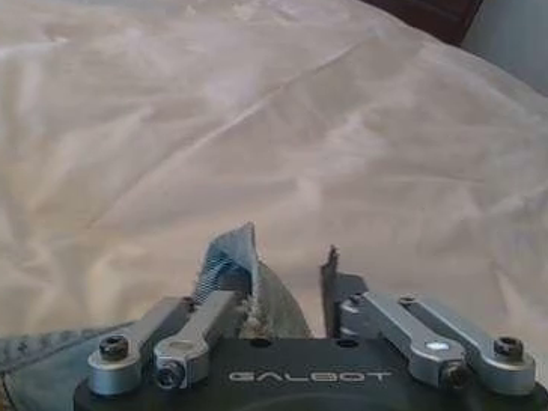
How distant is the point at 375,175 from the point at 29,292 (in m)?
0.356

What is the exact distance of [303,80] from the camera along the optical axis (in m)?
0.762

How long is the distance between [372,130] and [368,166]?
131 mm

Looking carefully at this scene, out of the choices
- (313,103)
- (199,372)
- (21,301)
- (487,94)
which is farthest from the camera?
(487,94)

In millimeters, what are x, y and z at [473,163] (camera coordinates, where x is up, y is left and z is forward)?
(57, -266, 787)

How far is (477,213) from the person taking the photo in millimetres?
629

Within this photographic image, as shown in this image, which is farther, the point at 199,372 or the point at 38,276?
the point at 38,276

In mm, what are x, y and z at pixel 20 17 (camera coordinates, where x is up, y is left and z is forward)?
(208, 280, 625)

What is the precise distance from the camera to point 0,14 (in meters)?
0.609

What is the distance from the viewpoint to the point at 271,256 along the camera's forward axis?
1.476ft

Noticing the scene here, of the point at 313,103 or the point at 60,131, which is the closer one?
the point at 60,131

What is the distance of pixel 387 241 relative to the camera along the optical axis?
20.15 inches

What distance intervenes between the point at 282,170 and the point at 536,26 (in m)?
2.863

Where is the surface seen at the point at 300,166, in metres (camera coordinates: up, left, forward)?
(0.039, -0.026, 0.576)

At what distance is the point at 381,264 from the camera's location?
0.488 meters

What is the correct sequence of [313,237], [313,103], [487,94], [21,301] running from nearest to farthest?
1. [21,301]
2. [313,237]
3. [313,103]
4. [487,94]

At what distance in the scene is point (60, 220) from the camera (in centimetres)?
41.5

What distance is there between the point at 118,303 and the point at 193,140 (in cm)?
20.8

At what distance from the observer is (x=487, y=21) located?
9.871 ft

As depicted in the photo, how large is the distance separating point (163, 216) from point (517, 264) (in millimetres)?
352

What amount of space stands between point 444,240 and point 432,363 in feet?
1.487

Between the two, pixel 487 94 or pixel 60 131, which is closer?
pixel 60 131

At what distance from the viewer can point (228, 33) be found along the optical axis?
82.8 centimetres
